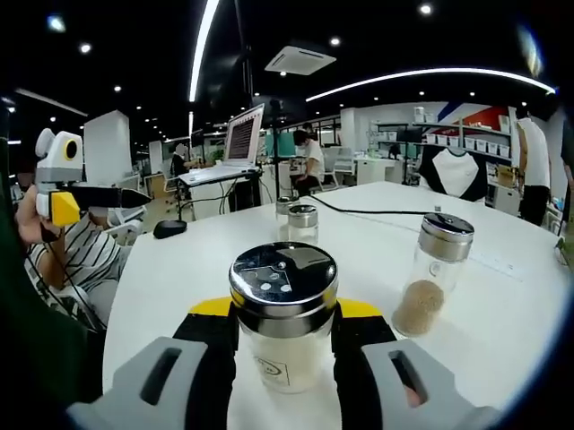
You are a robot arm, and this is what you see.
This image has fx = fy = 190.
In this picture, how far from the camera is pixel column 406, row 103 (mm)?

3865 millimeters.

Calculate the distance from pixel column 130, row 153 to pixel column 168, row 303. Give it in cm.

529.1 centimeters.

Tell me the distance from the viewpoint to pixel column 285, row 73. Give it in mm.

3041 millimeters.

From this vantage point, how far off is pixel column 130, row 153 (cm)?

344.6 centimeters.

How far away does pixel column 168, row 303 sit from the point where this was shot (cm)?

20.2 centimeters.

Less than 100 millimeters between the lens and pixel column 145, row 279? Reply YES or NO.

NO.

